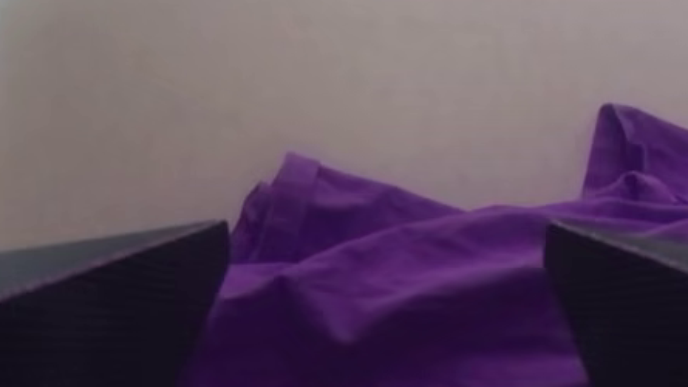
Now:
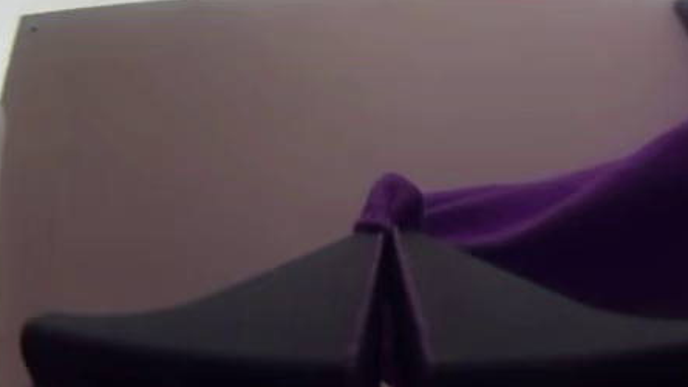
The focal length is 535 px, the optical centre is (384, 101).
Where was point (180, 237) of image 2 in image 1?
hidden
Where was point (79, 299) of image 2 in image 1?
hidden
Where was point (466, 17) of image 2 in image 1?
out of view
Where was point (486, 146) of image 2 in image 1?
[588, 96]
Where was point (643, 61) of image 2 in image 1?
out of view
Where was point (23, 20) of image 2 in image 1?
out of view
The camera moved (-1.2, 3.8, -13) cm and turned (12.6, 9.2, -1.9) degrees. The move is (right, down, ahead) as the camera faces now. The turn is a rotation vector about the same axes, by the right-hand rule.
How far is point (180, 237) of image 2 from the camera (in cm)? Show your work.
In image 1: hidden, so can't triangulate
Depth by eye ≈ 38.3 cm
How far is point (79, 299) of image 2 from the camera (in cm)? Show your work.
In image 1: hidden, so can't triangulate
Depth by eye ≈ 33.1 cm
